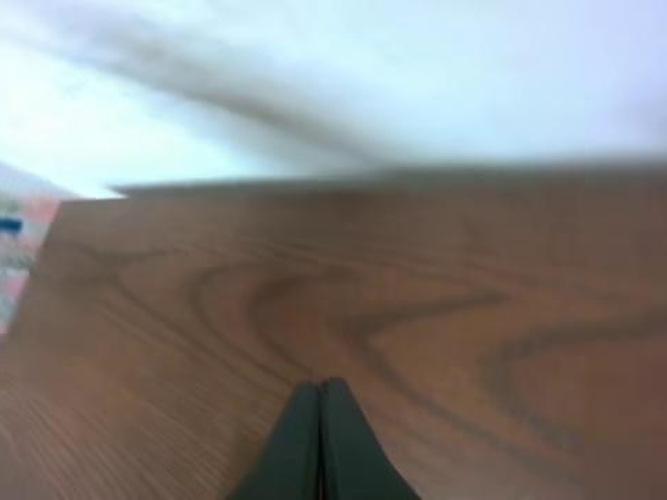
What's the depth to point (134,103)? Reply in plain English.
It's 37.4 cm away.
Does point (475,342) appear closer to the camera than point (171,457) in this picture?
Yes.
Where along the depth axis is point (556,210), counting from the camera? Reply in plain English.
24.9 cm, roughly.
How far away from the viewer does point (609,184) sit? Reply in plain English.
It's 23.7 cm away.
